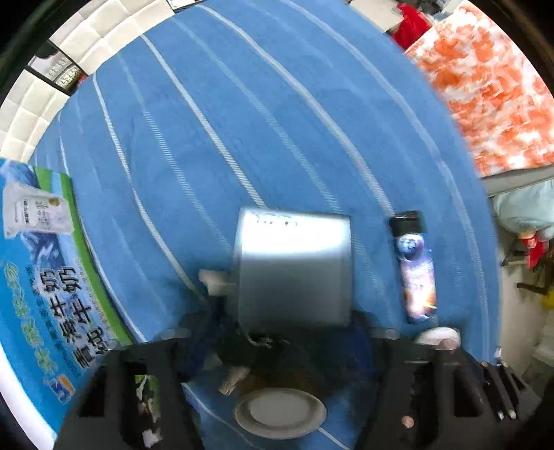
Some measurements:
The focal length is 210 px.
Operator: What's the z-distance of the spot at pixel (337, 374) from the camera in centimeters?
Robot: 12.4 centimetres.
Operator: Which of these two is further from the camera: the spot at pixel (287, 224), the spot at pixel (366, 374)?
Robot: The spot at pixel (287, 224).
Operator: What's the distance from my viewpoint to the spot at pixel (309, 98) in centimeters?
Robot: 11.9 centimetres.
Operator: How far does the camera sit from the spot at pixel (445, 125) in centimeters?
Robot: 12.0 centimetres.
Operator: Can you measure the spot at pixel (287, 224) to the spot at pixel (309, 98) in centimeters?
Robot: 9.1 centimetres.
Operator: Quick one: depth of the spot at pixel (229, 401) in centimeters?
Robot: 13.1 centimetres.
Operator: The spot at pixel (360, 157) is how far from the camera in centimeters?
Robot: 12.2 centimetres.
